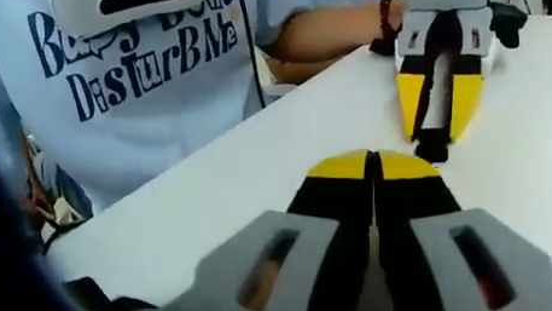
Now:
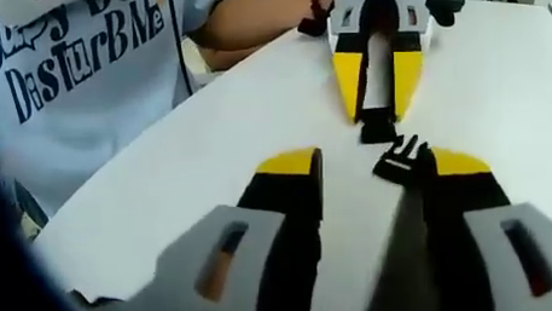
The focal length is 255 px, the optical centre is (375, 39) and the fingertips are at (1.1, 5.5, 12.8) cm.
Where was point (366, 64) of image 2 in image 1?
[429, 85]
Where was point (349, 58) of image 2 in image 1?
[412, 80]
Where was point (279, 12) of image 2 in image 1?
[349, 30]
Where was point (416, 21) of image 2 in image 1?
[478, 44]
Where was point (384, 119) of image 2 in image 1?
[439, 140]
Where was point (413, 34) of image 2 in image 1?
[475, 57]
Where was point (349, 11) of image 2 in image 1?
[416, 33]
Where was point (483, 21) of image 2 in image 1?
[545, 37]
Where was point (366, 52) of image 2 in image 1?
[431, 73]
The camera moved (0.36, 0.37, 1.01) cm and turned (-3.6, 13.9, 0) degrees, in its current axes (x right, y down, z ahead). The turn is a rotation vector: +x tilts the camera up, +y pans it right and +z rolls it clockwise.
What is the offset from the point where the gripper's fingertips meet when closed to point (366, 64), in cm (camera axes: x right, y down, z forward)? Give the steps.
Match in image 1: (429, 85)
Lens distortion: small
Without the rotation = (429, 85) rotated by (3.6, -13.9, 0) degrees = (366, 68)
Shift in y = 68 - 64 = 4 px, too small to triangulate
Depth by eye ~ 18.6 cm
Right of the camera = (x - centre x) * depth / focal length = (366 - 375) * 18.6 / 255 = -0.7 cm
Down from the camera = (y - centre y) * depth / focal length = (64 - 39) * 18.6 / 255 = 1.8 cm
From the fingertips = (right, down, depth) - fingertips = (-0.7, 1.8, 18.6) - (1.1, 5.5, 12.8) = (-1.8, -3.7, 5.8) cm
Would the fingertips close on that exact spot? no
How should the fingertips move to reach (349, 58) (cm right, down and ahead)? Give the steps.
Match in image 1: (412, 80)
Lens distortion: small
Without the rotation = (412, 80) rotated by (3.6, -13.9, 0) degrees = (350, 63)
Shift in y = 63 - 58 = 5 px, too small to triangulate
Depth by eye ~ 18.0 cm
Right of the camera = (x - centre x) * depth / focal length = (349 - 375) * 18.0 / 255 = -1.8 cm
Down from the camera = (y - centre y) * depth / focal length = (58 - 39) * 18.0 / 255 = 1.3 cm
From the fingertips = (right, down, depth) - fingertips = (-1.8, 1.3, 18.0) - (1.1, 5.5, 12.8) = (-2.9, -4.2, 5.2) cm
Would the fingertips close on that exact spot? no
